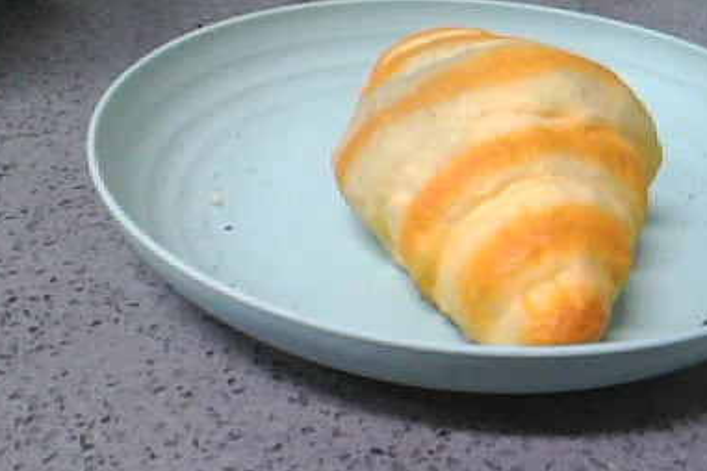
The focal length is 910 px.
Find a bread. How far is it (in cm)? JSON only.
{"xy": [498, 178], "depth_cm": 20.2}
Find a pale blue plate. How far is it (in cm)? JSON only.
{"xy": [199, 132], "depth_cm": 27.2}
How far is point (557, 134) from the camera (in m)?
0.20
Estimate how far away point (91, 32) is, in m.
0.35
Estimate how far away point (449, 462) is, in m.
0.19
